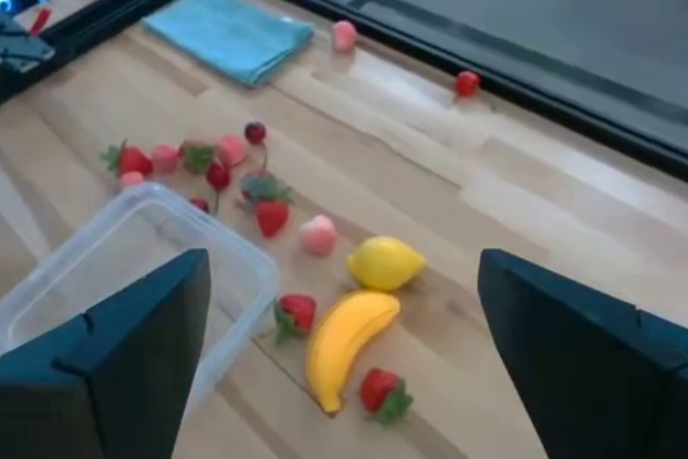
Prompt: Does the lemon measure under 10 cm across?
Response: yep

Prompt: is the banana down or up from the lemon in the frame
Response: down

